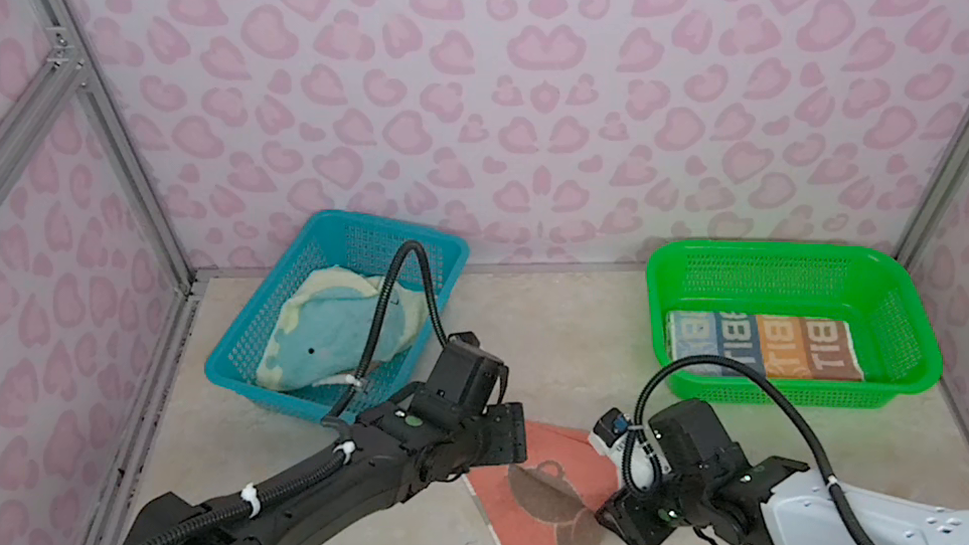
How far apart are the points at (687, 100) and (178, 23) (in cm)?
67.4
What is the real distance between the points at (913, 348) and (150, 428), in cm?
106.6
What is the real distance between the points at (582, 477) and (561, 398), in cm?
16.0
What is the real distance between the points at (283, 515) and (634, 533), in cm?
42.4
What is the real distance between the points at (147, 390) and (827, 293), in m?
1.055
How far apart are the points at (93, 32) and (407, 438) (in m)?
0.714
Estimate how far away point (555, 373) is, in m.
1.103
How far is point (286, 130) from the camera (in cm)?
107.1
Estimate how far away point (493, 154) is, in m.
1.104
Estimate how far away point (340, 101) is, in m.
1.038
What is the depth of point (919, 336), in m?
1.029
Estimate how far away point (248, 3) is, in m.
0.929
